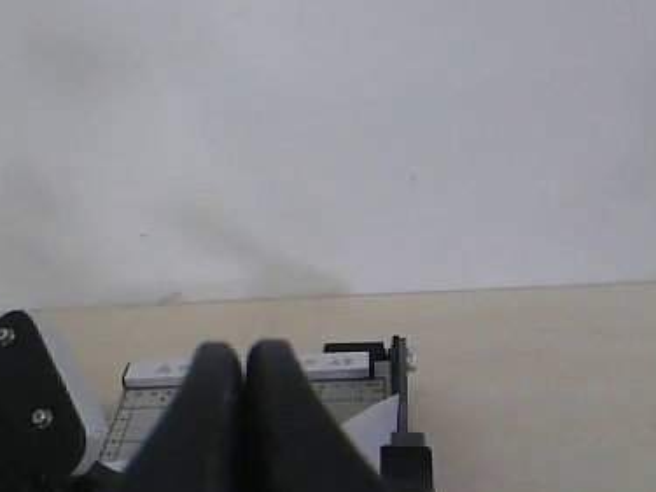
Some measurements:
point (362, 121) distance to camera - 64 cm
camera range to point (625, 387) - 59 cm
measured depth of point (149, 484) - 8 cm
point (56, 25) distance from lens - 62 cm
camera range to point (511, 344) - 64 cm
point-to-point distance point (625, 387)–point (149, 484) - 56 cm
